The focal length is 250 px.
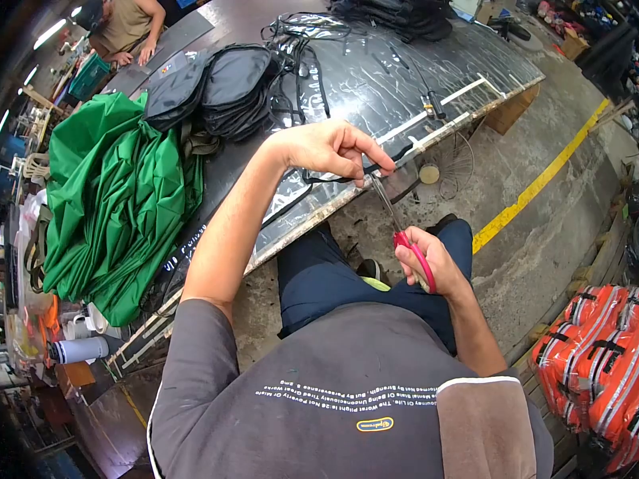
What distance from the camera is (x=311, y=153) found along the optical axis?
0.957ft

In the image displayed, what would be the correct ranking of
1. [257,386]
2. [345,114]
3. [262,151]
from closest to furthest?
[257,386] < [262,151] < [345,114]

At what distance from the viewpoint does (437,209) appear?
1.205m

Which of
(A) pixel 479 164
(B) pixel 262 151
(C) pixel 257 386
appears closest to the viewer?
(C) pixel 257 386

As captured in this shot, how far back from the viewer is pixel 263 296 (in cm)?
130.3

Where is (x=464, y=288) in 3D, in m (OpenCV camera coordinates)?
(0.219, 0.074, 0.323)

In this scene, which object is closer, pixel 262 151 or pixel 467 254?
pixel 262 151

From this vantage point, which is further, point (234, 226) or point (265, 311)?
point (265, 311)

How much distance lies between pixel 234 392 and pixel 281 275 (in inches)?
16.56

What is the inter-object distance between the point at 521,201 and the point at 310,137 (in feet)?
4.959

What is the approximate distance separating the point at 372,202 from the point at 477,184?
0.651 meters

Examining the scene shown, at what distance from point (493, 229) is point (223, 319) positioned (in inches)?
54.29

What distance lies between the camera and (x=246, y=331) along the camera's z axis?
1.305 m

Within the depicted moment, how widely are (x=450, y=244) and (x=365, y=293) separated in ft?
0.918

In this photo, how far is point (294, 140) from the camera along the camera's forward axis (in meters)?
0.293

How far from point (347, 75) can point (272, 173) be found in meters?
0.467

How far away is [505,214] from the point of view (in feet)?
3.656

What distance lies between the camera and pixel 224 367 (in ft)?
0.822

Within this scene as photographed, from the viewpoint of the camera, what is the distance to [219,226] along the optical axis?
31.3 centimetres

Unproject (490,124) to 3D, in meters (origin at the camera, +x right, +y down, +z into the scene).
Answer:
(1.136, -0.803, 1.232)

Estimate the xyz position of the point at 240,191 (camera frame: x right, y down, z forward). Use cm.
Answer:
(-10.5, -6.3, 30.8)

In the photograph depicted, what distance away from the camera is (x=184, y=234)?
0.578 meters

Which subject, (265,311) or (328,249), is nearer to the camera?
(328,249)
